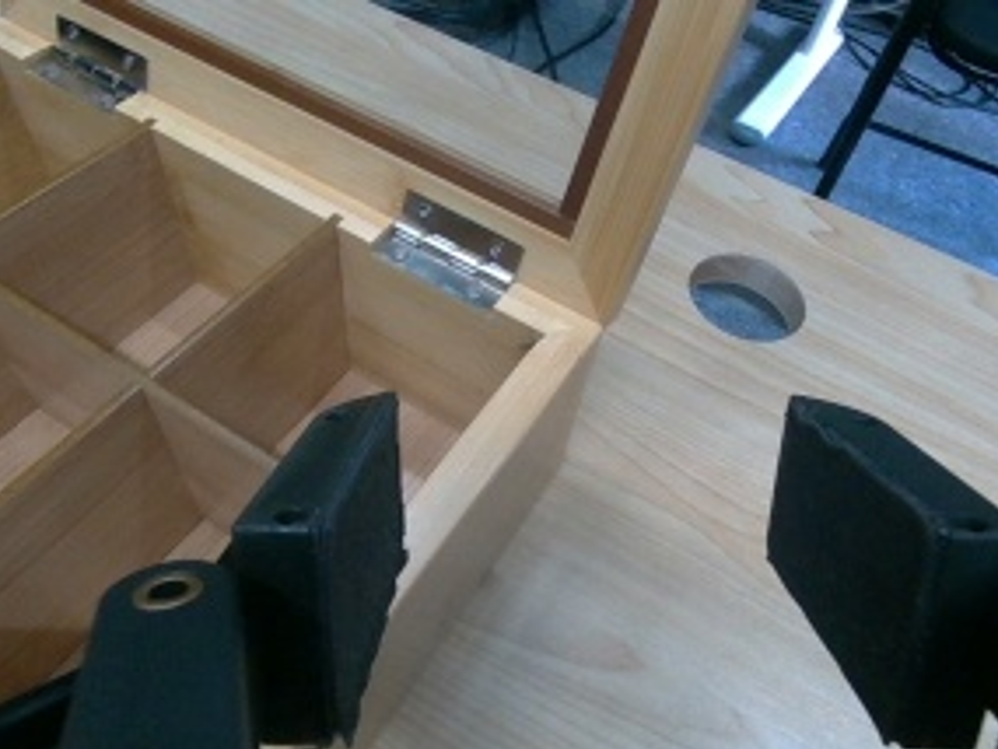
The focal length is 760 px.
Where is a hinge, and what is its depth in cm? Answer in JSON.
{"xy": [435, 243], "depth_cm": 20.9}
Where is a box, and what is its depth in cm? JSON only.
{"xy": [89, 288], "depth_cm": 23.5}
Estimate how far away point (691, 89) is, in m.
0.169
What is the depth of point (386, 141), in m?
0.209
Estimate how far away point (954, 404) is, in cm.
29.6
